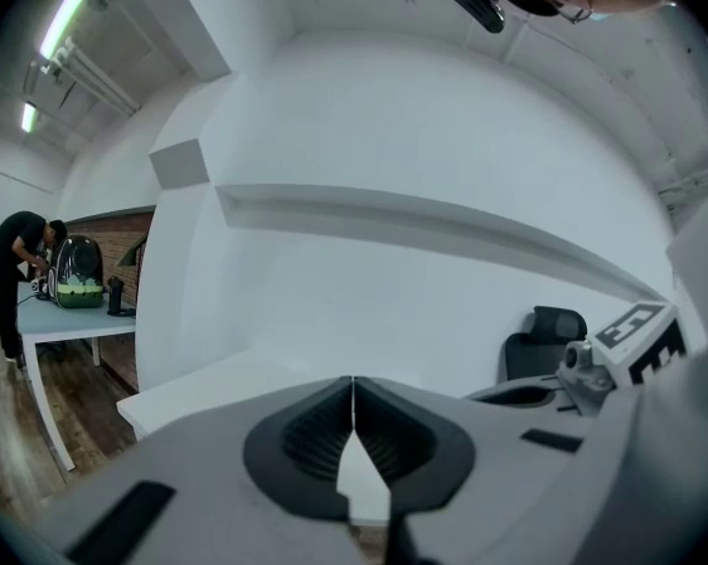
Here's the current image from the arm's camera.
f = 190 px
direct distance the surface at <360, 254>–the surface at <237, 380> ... 0.654 meters
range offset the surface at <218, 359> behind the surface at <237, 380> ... 0.290 meters
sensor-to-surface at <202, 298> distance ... 0.743 meters
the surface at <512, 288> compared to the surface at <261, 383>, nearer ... the surface at <261, 383>
